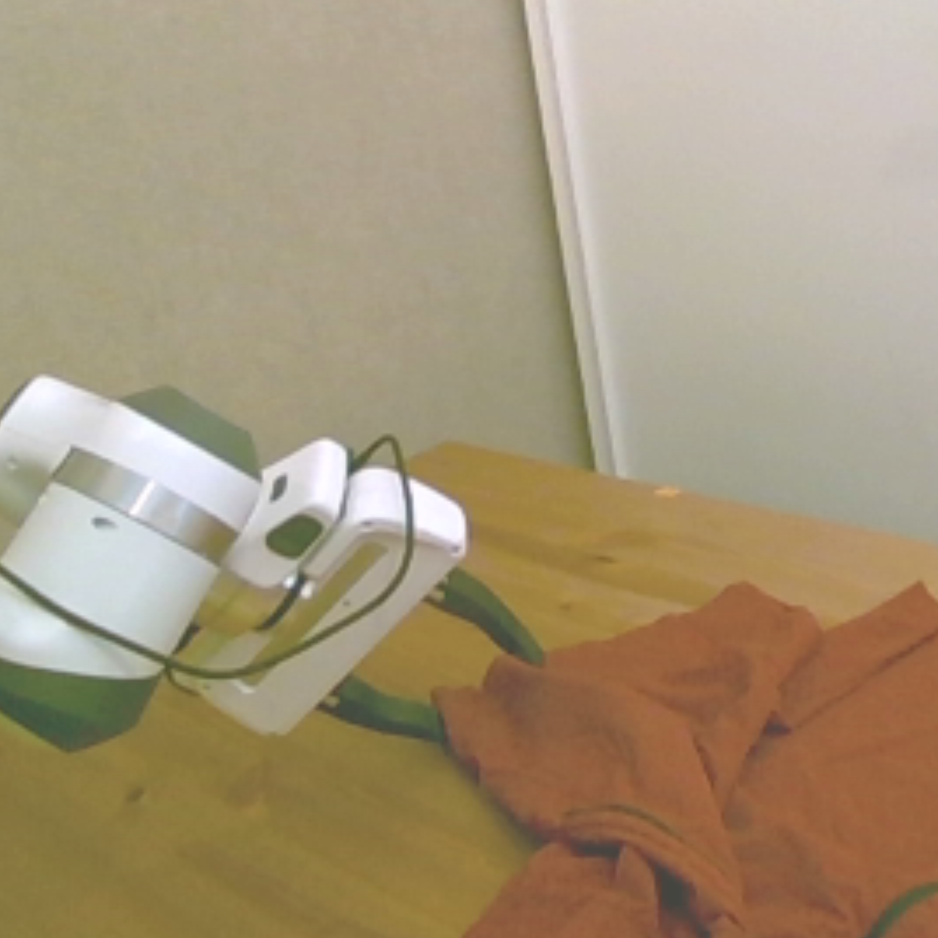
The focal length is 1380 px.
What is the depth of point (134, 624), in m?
0.661
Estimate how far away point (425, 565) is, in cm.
81.6
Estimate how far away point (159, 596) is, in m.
0.669
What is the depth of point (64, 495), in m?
0.676
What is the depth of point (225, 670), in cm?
83.9
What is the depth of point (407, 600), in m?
0.828
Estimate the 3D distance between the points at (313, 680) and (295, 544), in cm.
12.0
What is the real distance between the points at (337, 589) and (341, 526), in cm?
5.7
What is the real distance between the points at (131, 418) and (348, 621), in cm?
21.2
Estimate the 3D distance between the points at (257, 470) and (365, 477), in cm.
10.9
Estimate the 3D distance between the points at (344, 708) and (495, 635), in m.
0.110
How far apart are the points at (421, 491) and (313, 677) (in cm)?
14.1
